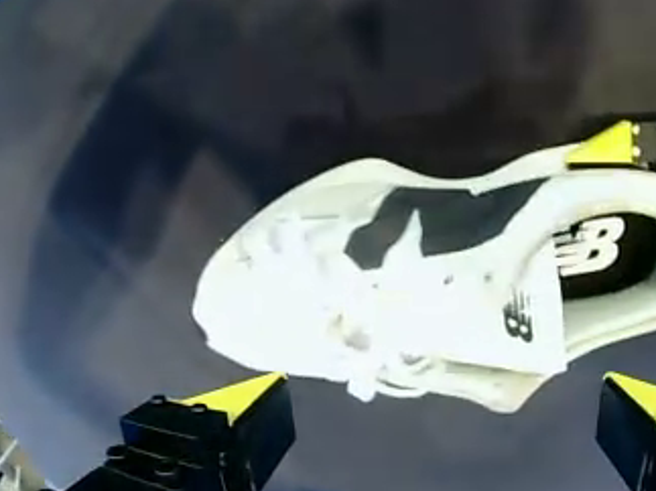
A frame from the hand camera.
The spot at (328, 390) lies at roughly 31.6cm from the camera.
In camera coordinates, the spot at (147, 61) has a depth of 25.3cm.
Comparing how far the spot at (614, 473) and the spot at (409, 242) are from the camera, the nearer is the spot at (409, 242).
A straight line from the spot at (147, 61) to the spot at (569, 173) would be 26.6cm long.
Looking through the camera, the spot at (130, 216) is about 29.8cm away.
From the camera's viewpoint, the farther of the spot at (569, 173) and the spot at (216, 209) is the spot at (216, 209).
